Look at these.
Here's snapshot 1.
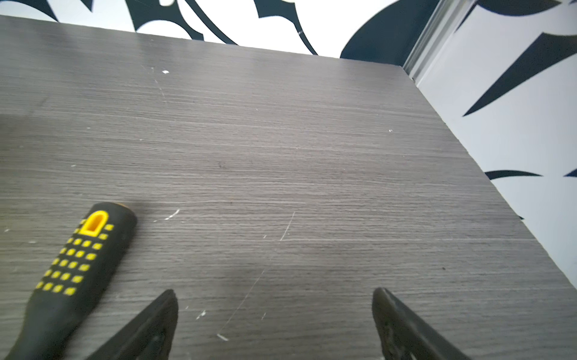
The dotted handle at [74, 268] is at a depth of 114 mm.
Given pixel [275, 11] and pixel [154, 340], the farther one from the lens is pixel [275, 11].
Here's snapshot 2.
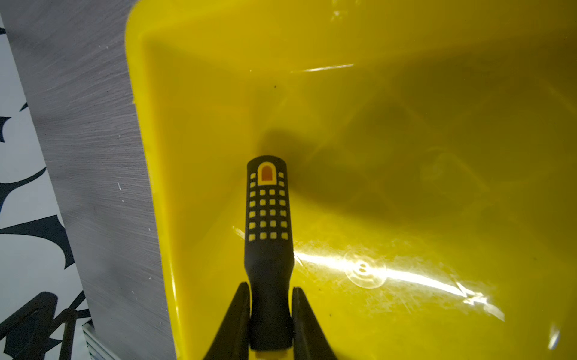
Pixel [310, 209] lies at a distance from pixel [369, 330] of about 84 mm.
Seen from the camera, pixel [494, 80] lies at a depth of 81 mm.
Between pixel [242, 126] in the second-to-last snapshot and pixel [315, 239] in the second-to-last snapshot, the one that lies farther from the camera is pixel [242, 126] in the second-to-last snapshot.
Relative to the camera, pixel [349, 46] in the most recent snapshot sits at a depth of 98 mm.
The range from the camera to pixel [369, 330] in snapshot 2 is 132 mm.
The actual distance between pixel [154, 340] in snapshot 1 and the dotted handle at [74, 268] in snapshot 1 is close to 79 mm.
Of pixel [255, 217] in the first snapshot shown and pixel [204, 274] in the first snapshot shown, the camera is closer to pixel [204, 274] in the first snapshot shown.
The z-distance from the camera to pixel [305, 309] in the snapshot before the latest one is 133 mm.
